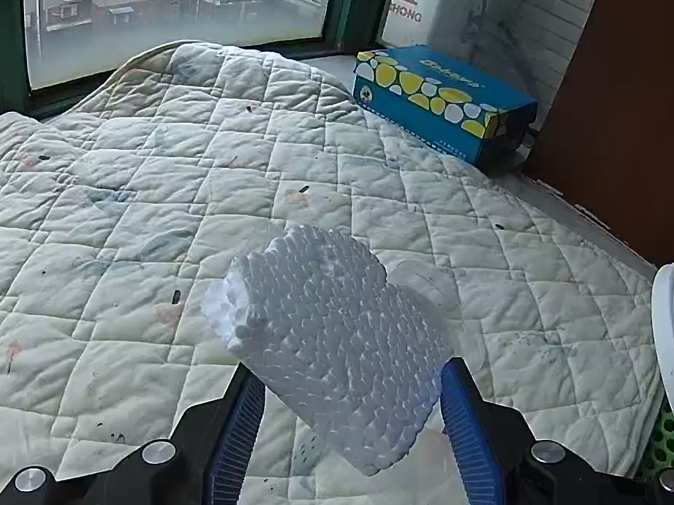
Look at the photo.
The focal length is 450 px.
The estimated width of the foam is 6.1 cm.
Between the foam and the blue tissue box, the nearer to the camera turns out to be the foam.
